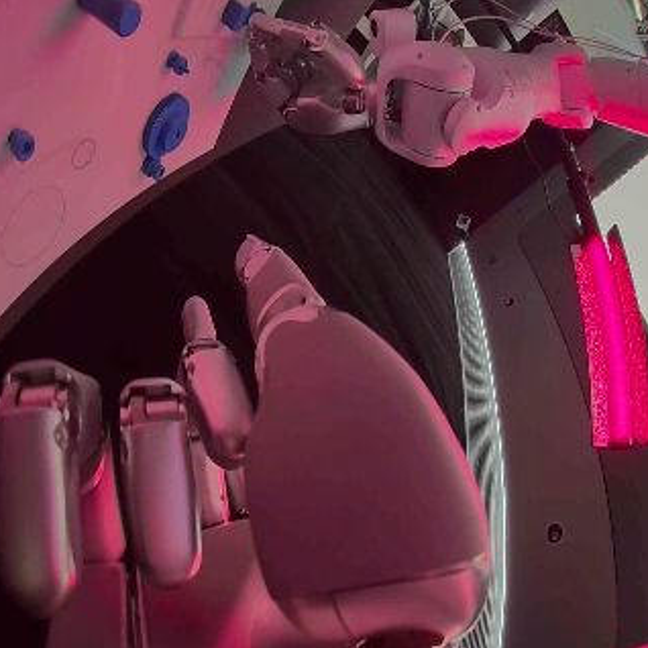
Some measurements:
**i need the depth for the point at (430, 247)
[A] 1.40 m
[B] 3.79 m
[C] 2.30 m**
C

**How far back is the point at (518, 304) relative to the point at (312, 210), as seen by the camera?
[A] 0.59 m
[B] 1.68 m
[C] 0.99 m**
A

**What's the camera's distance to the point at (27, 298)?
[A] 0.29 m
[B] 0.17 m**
B

